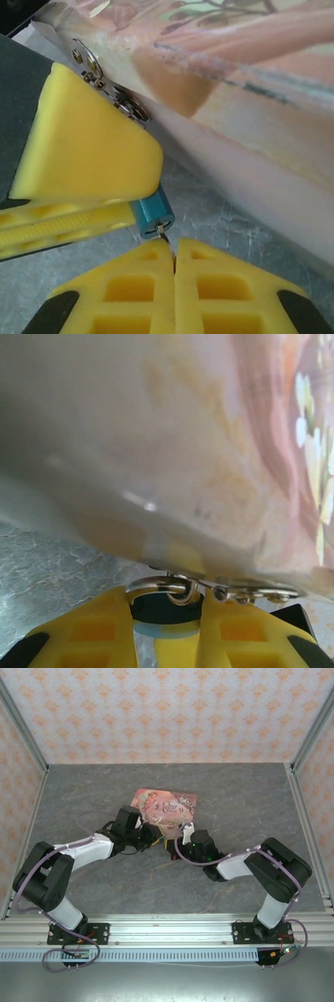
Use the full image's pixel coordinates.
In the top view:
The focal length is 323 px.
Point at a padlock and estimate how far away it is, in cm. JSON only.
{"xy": [153, 215], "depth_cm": 9.5}
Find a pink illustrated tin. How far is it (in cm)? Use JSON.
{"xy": [281, 54], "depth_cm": 5.1}
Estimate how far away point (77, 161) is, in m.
0.075
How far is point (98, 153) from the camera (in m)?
0.080
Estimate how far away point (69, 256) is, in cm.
22.1
